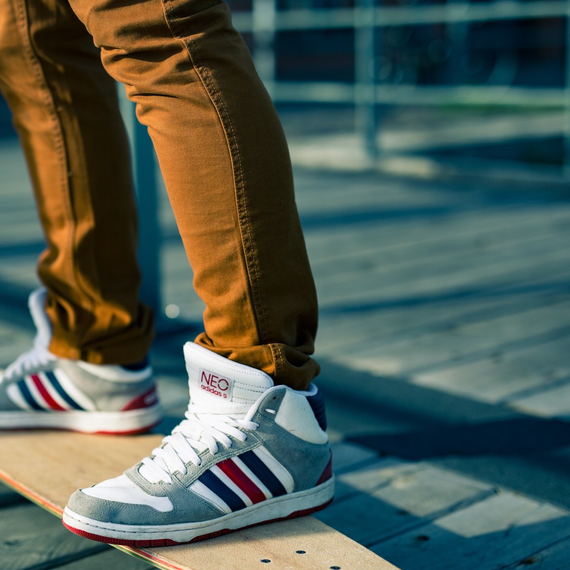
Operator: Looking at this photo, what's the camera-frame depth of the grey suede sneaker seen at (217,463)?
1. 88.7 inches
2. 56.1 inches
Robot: 2.
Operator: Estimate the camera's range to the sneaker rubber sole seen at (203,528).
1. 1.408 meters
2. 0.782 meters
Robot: 1.
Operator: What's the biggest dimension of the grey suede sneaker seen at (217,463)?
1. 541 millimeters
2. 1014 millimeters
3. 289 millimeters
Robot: 3.
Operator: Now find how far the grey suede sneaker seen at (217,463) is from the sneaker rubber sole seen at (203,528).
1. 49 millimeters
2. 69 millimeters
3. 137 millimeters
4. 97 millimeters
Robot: 2.
